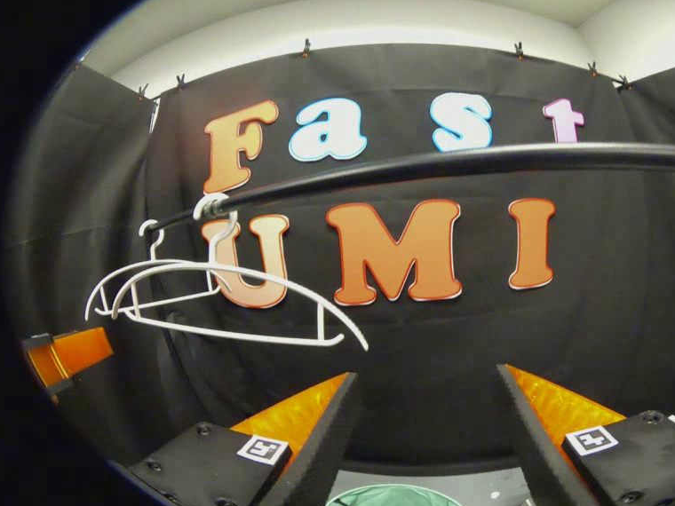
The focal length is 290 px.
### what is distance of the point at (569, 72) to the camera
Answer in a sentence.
The point at (569, 72) lies at roughly 70.3cm from the camera.

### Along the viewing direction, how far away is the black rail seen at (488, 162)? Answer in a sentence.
In camera coordinates, the black rail seen at (488, 162) has a depth of 14.5cm.

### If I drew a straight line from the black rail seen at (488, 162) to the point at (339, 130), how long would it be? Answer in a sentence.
The real-world distance between the black rail seen at (488, 162) and the point at (339, 130) is approximately 75.8cm.

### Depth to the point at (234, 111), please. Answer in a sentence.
Measured from the camera, the point at (234, 111) is 84.7cm away.

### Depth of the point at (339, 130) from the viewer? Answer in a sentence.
The point at (339, 130) lies at roughly 80.5cm from the camera.

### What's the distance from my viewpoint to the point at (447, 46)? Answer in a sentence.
The point at (447, 46) lies at roughly 76.2cm from the camera.

